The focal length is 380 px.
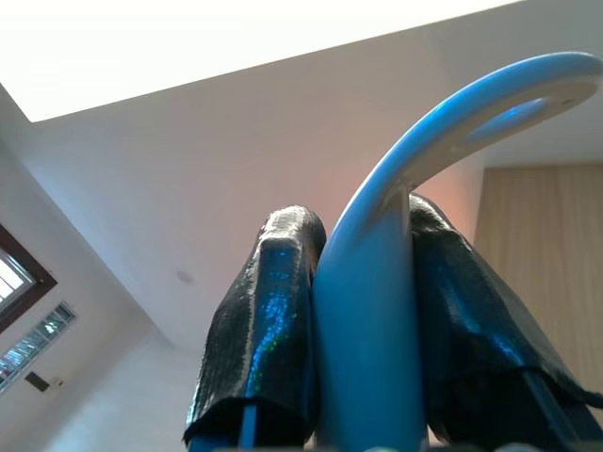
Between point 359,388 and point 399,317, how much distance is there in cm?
1.3

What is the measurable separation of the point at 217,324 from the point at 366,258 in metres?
0.027

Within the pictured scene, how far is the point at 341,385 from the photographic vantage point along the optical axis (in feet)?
0.201

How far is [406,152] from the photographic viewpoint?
65 millimetres

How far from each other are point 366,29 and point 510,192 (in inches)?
20.44

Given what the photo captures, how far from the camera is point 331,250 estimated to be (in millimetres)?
67

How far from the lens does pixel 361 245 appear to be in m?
0.065

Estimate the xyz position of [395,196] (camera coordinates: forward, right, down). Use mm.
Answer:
(69, 17, -5)

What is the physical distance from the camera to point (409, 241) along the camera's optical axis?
0.223ft

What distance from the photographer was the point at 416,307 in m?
0.065

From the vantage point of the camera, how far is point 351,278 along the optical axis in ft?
0.210

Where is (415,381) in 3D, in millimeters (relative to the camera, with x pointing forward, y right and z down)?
(62, 19, 26)

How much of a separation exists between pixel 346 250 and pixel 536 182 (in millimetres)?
1032

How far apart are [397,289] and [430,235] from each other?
0.011 m

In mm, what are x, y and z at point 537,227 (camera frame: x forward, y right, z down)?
(833, 520, 12)

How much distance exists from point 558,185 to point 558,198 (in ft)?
0.150

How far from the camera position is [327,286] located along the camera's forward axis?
0.213 feet

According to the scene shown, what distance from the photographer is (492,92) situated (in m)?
0.062
